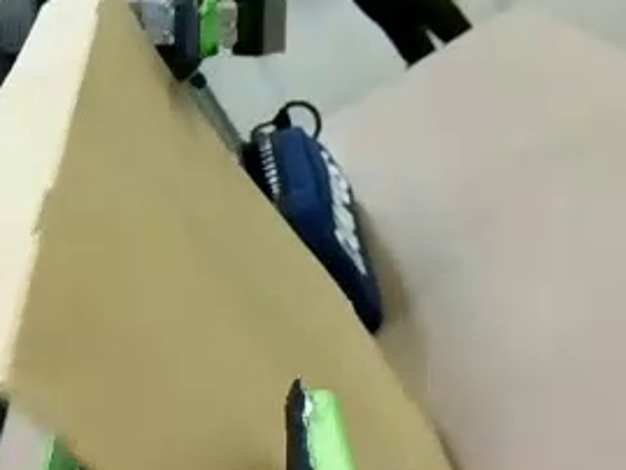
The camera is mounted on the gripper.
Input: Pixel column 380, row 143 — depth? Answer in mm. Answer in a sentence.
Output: Relative to the camera, pixel column 380, row 143 sits at a depth of 765 mm.
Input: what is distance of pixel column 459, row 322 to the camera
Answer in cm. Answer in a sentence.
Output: The distance from the camera to pixel column 459, row 322 is 50.4 cm.
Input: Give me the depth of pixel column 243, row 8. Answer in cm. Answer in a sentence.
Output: In camera coordinates, pixel column 243, row 8 has a depth of 40.4 cm.
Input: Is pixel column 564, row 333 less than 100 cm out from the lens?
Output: yes
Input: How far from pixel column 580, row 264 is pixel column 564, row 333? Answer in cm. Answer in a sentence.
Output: Between pixel column 564, row 333 and pixel column 580, row 264, the distance is 5.7 cm.
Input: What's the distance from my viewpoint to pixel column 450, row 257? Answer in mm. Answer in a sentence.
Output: Relative to the camera, pixel column 450, row 257 sits at a depth of 562 mm.
